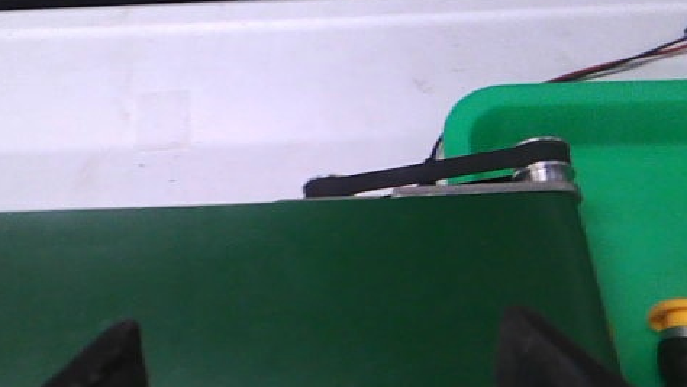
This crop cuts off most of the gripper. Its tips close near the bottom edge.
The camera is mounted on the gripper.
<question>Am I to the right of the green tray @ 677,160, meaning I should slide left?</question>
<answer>no</answer>
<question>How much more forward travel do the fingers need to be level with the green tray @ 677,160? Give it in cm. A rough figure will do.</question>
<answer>approximately 26 cm</answer>
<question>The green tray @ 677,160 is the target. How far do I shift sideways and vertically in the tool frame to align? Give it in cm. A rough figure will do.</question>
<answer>right 19 cm, down 6 cm</answer>
